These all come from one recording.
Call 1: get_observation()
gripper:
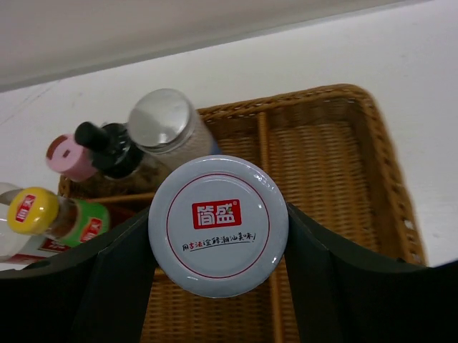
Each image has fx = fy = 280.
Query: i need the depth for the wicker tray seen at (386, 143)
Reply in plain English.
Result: Estimated at 0.277 metres.
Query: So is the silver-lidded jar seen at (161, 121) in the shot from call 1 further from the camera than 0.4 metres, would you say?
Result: No
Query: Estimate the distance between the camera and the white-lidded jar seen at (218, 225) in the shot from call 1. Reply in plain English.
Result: Estimated at 0.122 metres.
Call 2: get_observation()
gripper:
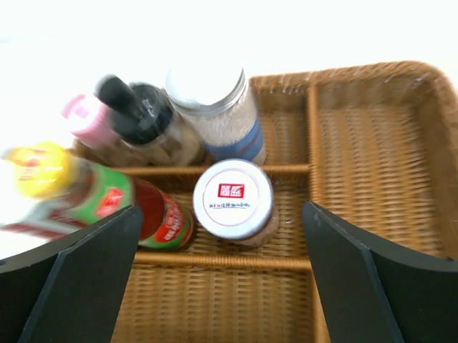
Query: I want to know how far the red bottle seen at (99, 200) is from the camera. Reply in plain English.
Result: The red bottle seen at (99, 200) sits about 0.177 metres away.
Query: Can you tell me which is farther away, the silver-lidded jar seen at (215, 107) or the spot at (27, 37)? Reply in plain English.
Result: The spot at (27, 37) sits farther back.
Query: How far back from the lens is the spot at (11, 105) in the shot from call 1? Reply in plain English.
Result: 0.552 metres or so.
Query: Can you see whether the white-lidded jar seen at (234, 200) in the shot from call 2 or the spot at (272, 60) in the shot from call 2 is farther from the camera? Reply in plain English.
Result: That's the spot at (272, 60) in the shot from call 2.
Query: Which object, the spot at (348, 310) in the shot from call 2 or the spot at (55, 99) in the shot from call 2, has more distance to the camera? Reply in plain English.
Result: It's the spot at (55, 99) in the shot from call 2.
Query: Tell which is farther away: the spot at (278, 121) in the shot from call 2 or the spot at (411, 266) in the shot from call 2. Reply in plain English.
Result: The spot at (278, 121) in the shot from call 2, by depth.
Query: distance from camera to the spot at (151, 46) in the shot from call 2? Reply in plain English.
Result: It's 0.444 metres away.
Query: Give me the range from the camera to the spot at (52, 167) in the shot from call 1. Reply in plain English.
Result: I'd say 0.304 metres.
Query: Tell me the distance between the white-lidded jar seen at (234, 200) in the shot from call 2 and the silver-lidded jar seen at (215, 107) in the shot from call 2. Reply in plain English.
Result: ~0.071 metres
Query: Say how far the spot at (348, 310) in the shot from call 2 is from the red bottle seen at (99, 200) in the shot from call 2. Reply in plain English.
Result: Approximately 0.151 metres.
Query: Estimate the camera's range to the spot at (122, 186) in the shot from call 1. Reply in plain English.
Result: That's 0.325 metres.
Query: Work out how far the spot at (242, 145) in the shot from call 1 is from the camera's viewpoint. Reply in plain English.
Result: Around 0.375 metres.
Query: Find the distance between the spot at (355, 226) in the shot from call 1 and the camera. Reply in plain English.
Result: Roughly 0.306 metres from the viewpoint.
